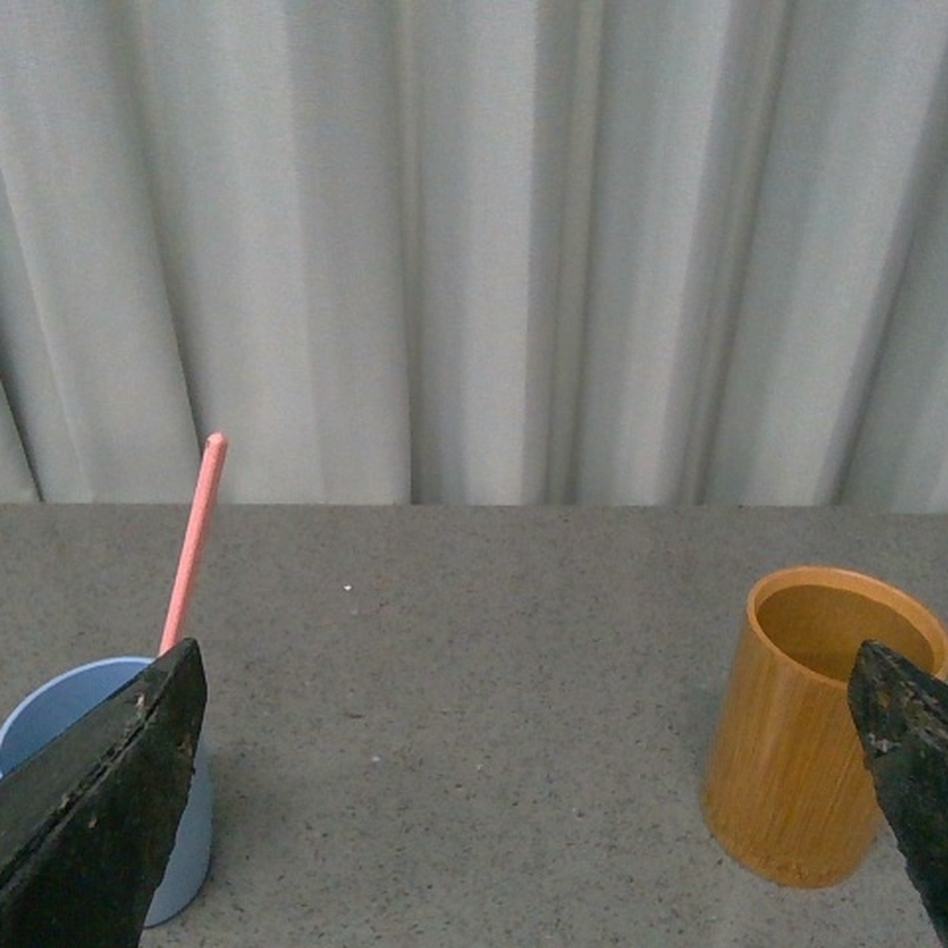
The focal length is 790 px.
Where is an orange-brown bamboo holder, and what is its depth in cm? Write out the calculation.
Position in the image: (787, 800)
Edge pixels: (743, 864), (874, 579)
Size in pixels = √((874 − 743)² + (864 − 579)²) = 314 px
Actual size ≈ 15.0 cm
Distance = focal length × actual size / size in pixels = 790 × 15.0 / 314 = 37.7 cm
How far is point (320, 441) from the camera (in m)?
0.622
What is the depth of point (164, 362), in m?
0.595
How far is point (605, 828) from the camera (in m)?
0.393
